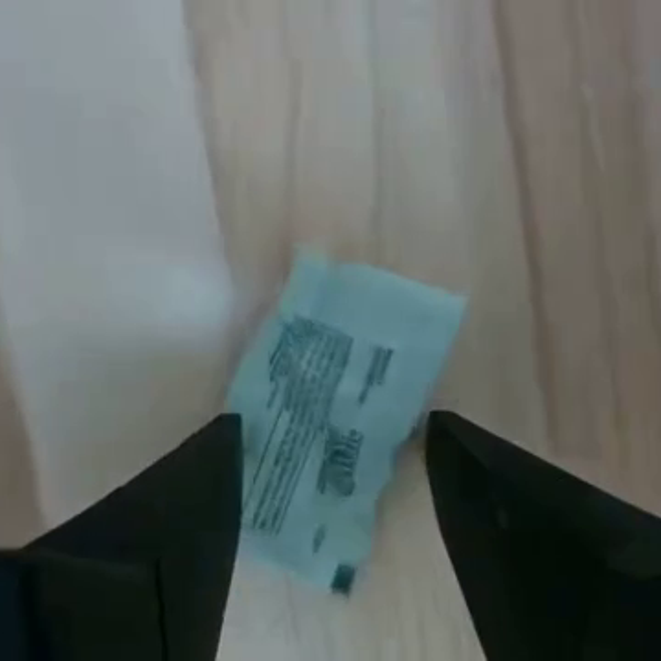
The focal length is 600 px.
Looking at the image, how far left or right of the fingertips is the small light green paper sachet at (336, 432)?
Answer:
left 0.1 centimeters
